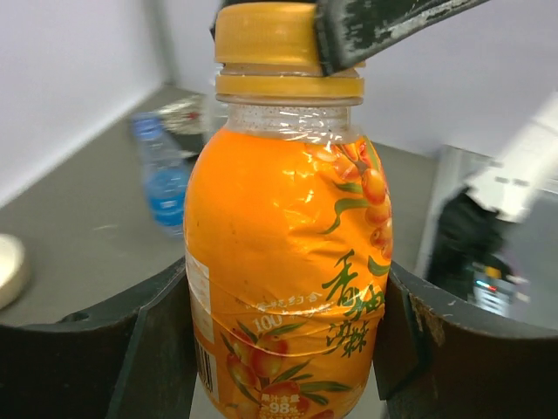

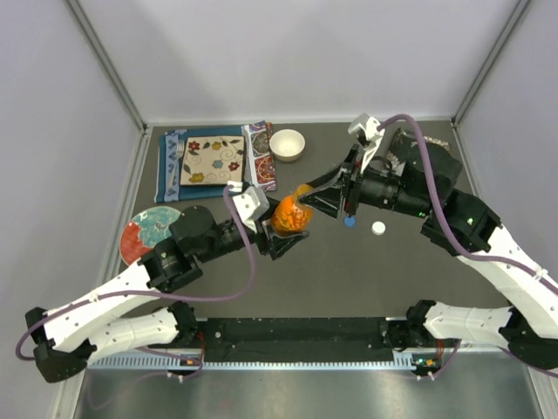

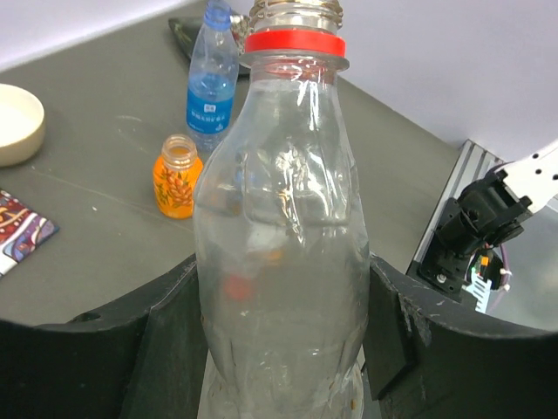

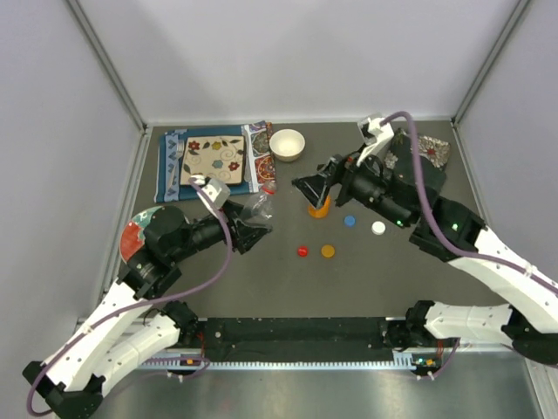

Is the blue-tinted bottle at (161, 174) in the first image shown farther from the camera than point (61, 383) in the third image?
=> Yes
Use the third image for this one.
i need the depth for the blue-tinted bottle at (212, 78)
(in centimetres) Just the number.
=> 44.9
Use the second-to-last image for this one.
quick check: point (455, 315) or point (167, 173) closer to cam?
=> point (455, 315)
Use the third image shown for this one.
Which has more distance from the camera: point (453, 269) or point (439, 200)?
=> point (439, 200)
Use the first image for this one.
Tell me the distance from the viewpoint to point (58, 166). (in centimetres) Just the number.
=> 68.2
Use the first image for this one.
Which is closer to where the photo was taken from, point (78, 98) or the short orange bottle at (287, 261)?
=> short orange bottle at (287, 261)
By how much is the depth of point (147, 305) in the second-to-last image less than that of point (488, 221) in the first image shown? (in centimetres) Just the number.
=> 32.9
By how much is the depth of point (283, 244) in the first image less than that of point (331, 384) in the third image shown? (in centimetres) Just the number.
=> 2.6
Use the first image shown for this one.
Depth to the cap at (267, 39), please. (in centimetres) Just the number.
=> 7.5
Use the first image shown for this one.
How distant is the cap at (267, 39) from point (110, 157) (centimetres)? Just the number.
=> 72.3
